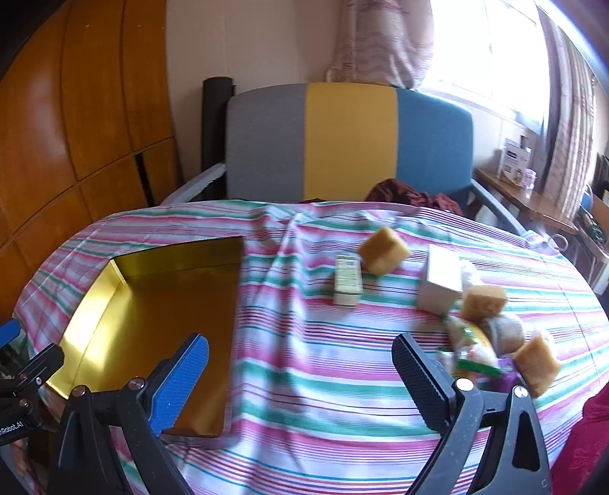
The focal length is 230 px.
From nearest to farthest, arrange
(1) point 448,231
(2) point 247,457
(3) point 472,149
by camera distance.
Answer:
(2) point 247,457 < (1) point 448,231 < (3) point 472,149

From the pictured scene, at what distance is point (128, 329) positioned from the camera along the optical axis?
273 mm

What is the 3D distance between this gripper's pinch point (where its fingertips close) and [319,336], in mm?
146

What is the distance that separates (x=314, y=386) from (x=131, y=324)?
0.926 ft

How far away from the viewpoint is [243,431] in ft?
0.591

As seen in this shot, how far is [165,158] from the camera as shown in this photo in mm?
1131

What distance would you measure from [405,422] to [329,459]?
8.3 cm

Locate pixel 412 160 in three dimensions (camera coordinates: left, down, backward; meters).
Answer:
(-0.465, -0.434, -0.813)

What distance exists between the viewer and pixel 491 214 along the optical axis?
1129 millimetres

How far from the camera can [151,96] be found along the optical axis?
2.833 feet

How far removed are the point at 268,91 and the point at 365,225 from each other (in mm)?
833

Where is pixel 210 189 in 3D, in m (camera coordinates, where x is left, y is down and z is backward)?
(0.444, -0.380, -1.065)

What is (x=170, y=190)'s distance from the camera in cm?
123.3

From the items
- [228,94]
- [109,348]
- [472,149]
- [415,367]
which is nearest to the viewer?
[415,367]

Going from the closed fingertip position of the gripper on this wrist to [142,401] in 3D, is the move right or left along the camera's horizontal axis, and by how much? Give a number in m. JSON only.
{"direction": "left", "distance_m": 0.058}

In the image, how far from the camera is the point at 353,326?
0.276m

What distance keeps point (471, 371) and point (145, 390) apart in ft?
0.928

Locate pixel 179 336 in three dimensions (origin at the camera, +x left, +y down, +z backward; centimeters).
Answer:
(15.8, 9.2, -27.1)

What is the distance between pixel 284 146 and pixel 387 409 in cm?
97.9

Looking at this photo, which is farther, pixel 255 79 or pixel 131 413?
pixel 255 79

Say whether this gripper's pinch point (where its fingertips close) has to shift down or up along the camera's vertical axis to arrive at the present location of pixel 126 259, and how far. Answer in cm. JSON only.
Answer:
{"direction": "up", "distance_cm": 4.9}

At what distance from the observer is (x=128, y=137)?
820 millimetres

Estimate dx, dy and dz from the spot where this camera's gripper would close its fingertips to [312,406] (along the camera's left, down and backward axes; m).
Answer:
(-0.011, 0.096, -0.064)

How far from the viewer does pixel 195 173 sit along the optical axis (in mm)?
1341

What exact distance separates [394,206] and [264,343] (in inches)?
17.03

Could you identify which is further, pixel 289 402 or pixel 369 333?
pixel 369 333

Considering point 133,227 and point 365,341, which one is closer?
point 365,341
